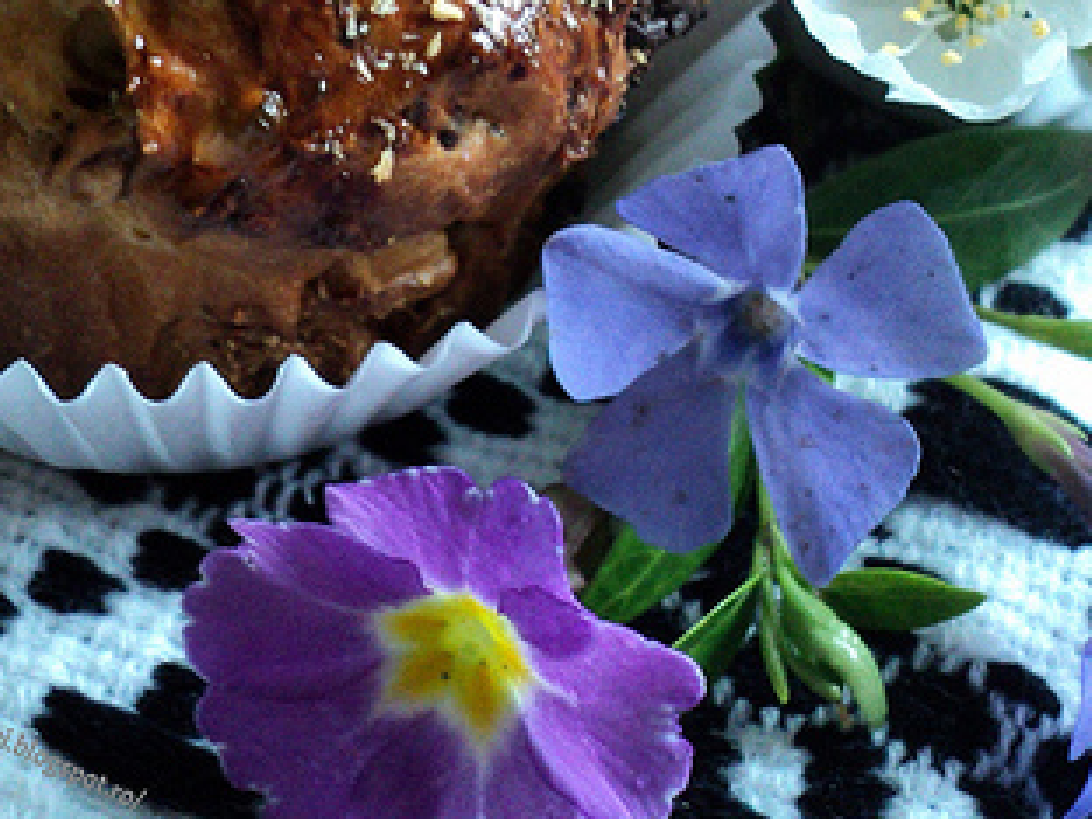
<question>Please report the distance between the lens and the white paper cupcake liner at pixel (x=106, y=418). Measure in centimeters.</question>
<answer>22.4 cm.</answer>
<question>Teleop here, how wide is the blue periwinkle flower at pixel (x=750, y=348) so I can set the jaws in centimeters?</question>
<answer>2.7 cm.</answer>
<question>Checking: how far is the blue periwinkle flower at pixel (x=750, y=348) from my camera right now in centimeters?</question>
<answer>21.7 cm.</answer>
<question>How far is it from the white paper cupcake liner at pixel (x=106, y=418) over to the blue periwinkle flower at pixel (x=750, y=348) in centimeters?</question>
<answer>4.3 cm.</answer>
